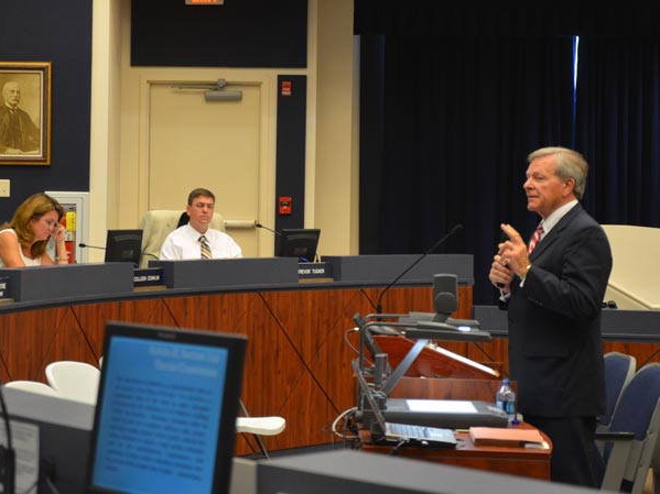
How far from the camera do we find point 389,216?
10396 mm

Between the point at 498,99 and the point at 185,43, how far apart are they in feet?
10.2

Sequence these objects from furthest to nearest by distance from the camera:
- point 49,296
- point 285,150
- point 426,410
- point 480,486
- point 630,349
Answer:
point 285,150, point 630,349, point 49,296, point 426,410, point 480,486

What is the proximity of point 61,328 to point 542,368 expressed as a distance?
7.77 feet

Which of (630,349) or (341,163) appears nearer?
(630,349)

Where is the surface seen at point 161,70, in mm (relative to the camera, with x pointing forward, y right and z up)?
(9355, -1475, 1543)

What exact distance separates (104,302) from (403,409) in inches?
95.9

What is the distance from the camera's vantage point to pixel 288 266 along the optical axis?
242 inches

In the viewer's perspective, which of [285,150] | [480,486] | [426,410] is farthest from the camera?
[285,150]

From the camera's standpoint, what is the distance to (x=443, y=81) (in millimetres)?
10346

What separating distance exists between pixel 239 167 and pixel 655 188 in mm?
4118

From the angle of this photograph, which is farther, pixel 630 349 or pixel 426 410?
pixel 630 349

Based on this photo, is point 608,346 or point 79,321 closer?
point 79,321

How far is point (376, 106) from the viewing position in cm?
1029

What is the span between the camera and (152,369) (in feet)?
5.09

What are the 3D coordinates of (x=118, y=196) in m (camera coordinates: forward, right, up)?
(9.42, -1.87, 0.45)

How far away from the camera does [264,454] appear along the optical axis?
5.13 m

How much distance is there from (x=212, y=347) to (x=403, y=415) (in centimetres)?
171

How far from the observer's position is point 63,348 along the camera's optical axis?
4.89m

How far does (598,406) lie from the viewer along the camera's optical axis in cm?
351

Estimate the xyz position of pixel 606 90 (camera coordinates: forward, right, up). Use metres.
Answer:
(10.48, 2.70, 1.53)

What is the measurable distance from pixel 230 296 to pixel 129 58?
162 inches

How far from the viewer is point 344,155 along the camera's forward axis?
9.88 m
